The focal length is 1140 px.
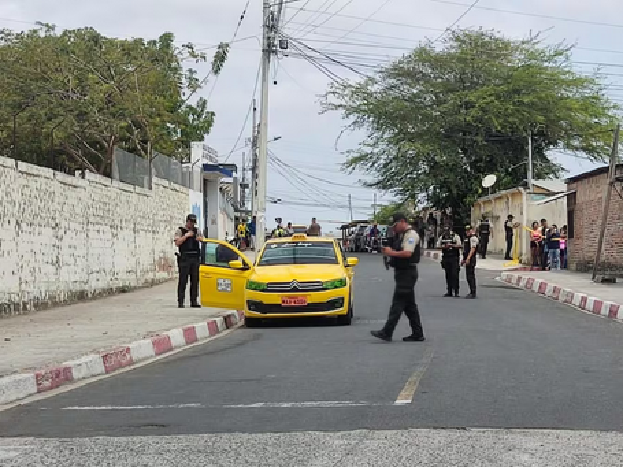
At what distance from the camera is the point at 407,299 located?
14412 mm

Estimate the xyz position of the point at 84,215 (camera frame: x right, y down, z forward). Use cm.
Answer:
(-470, -37, 2343)

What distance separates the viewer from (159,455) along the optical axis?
7.04 metres

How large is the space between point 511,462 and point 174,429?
99.8 inches

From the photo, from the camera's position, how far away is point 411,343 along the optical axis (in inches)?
563

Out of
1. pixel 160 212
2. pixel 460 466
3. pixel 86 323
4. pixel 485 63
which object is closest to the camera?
pixel 460 466

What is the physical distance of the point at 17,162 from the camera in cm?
1949

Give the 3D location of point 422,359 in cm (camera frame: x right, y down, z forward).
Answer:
(117, 134, 1226)

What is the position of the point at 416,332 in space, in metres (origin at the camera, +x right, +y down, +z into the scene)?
(1.31, 1.23, 14.41)

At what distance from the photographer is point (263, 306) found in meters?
18.1

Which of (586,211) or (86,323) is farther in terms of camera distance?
(586,211)

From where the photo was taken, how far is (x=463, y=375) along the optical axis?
10.7m

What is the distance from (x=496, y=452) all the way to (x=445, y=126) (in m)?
49.0

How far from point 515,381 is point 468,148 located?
46.7 metres

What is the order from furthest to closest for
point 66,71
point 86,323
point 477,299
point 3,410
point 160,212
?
1. point 66,71
2. point 160,212
3. point 477,299
4. point 86,323
5. point 3,410

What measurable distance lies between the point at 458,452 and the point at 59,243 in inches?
630

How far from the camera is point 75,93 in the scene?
131 feet

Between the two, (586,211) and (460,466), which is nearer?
(460,466)

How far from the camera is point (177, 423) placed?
27.2 feet

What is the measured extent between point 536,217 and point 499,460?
40.6m

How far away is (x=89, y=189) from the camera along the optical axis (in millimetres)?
23935

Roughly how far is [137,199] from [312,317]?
35.2 feet

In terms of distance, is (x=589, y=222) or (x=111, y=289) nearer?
(x=111, y=289)
